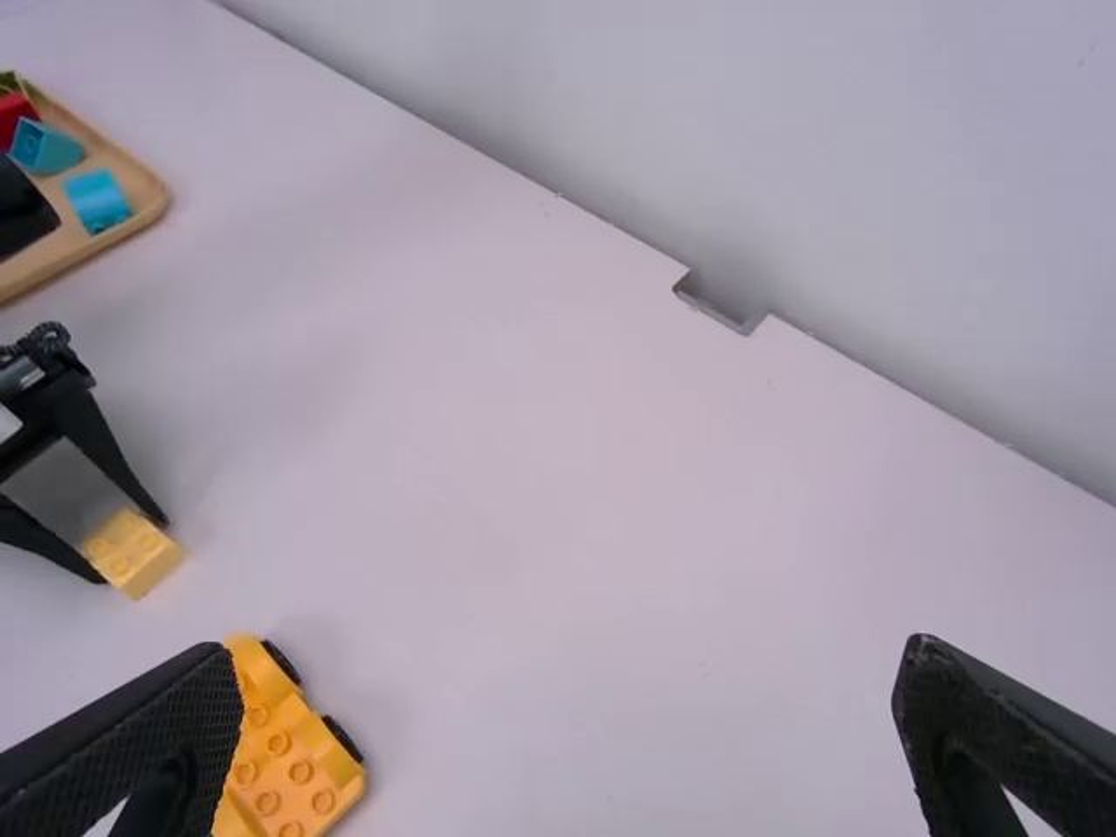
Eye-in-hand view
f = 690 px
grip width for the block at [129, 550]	39 mm
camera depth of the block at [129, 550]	343 mm
